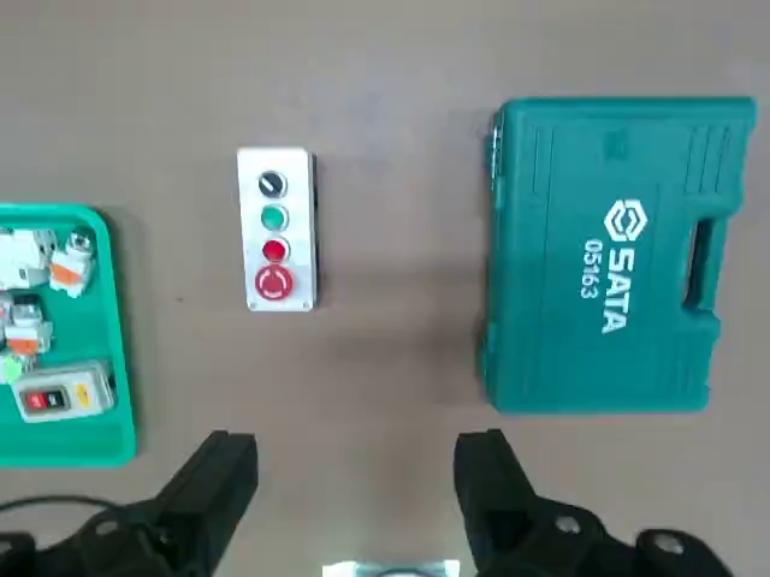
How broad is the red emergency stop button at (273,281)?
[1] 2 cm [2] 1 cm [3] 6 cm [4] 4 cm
4
